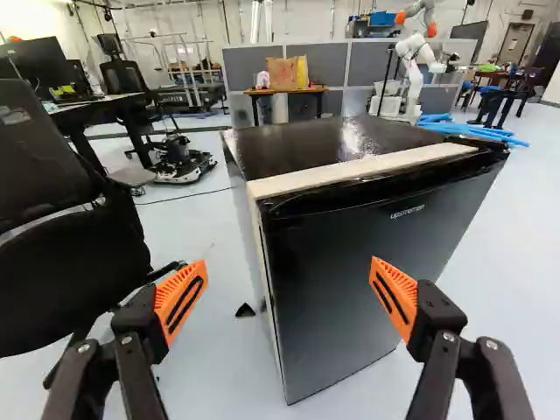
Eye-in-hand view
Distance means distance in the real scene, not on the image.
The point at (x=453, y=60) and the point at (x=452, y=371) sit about 320.8 centimetres from each other.
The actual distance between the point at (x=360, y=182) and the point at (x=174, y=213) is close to 171.1 centimetres.
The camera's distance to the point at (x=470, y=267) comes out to 114.8 centimetres.
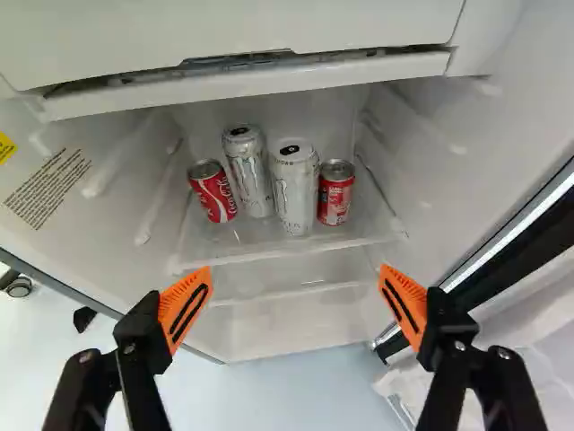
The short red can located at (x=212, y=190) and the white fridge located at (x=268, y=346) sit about 47.4 centimetres from each other.
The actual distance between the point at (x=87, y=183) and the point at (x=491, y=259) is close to 43.6 centimetres.
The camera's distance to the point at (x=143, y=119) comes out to 31.7 centimetres.
